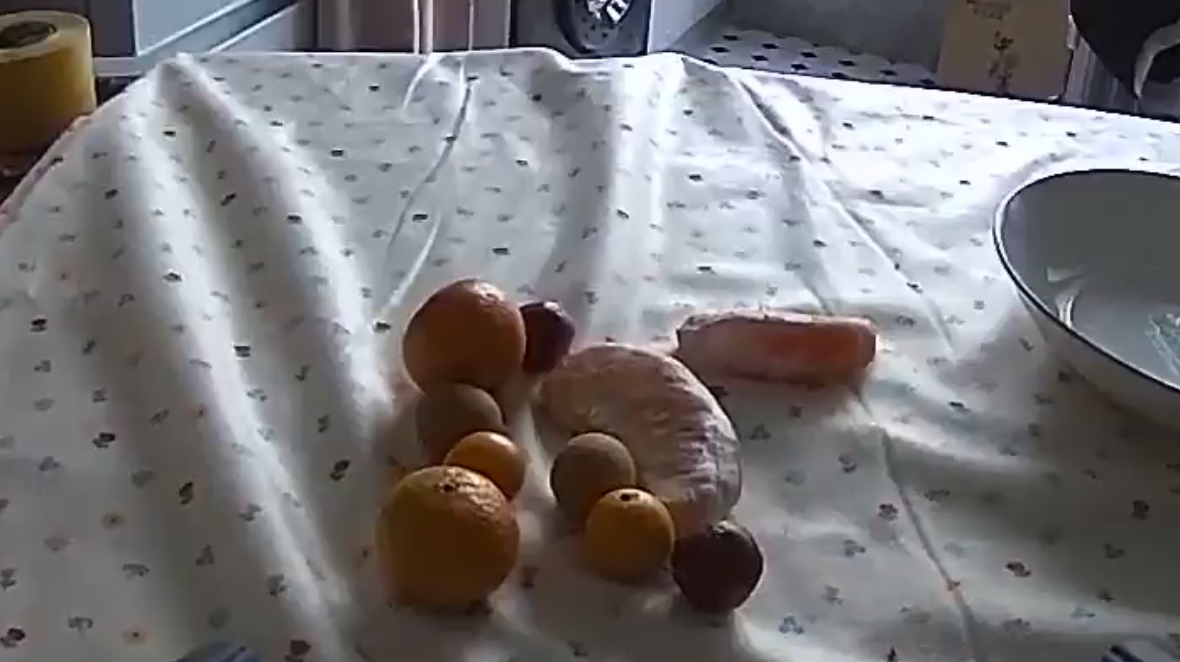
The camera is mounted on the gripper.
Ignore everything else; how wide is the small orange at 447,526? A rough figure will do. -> That'd be about 39 millimeters.
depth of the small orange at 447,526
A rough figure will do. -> 335 millimeters, roughly.
